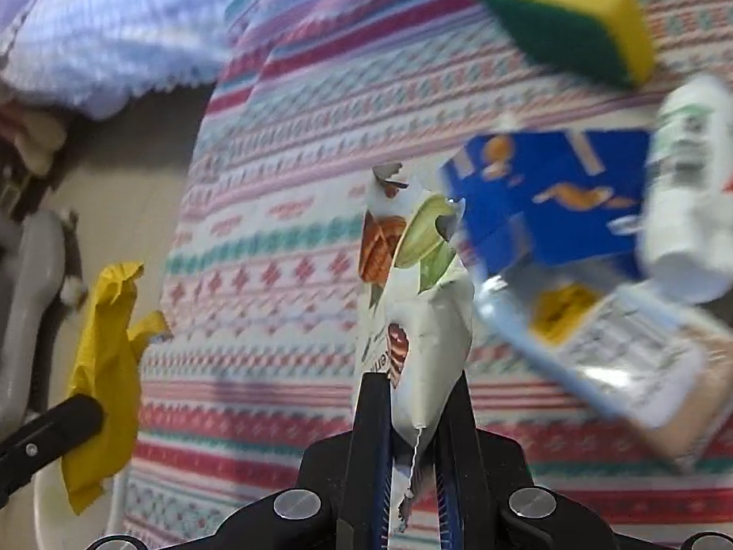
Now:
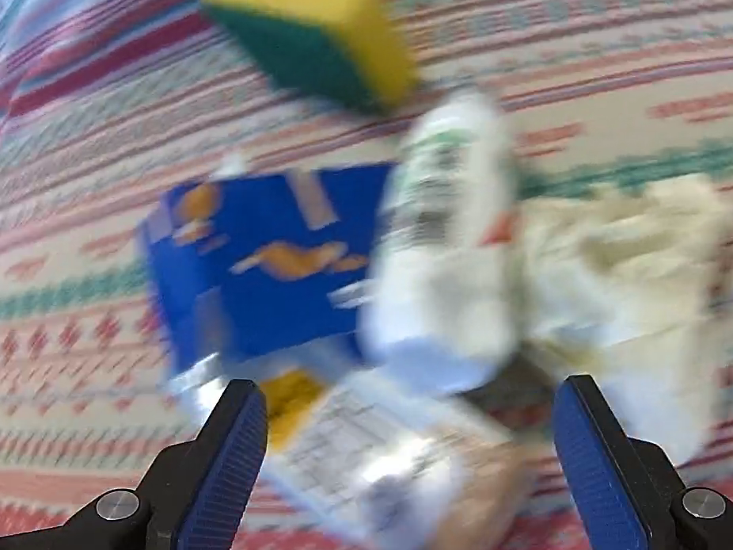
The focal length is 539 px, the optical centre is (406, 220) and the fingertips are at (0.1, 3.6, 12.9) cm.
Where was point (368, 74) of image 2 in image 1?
[625, 56]
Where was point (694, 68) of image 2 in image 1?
out of view
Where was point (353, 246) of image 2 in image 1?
[618, 190]
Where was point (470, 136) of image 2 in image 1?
[710, 109]
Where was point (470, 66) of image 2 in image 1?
[699, 54]
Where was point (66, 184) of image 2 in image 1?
[330, 137]
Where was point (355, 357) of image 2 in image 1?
[626, 272]
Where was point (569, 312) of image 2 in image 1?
out of view
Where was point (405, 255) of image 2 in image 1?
[671, 193]
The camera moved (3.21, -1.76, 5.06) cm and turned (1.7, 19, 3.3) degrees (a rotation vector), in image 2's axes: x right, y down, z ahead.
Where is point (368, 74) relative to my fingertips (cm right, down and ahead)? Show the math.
In image 1: (625, 56)
Lens distortion: too large to triangulate
Depth by eye ≈ 20.1 cm
Right of the camera ≈ -1.4 cm
Down from the camera ≈ -5.6 cm
Offset = (right, down, depth) - fingertips = (-1.4, -5.6, 20.1) - (0.1, 3.6, 12.9) = (-1.5, -9.2, 7.2) cm
Between the fingers? no
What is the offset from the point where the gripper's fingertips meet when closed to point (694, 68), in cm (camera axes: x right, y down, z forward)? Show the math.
In image 1: out of view, so can't triangulate
Depth by eye ≈ 19.0 cm
Right of the camera ≈ 11.7 cm
Down from the camera ≈ -6.2 cm
Offset = (right, down, depth) - fingertips = (11.7, -6.2, 19.0) - (0.1, 3.6, 12.9) = (11.6, -9.8, 6.1) cm
Between the fingers? no
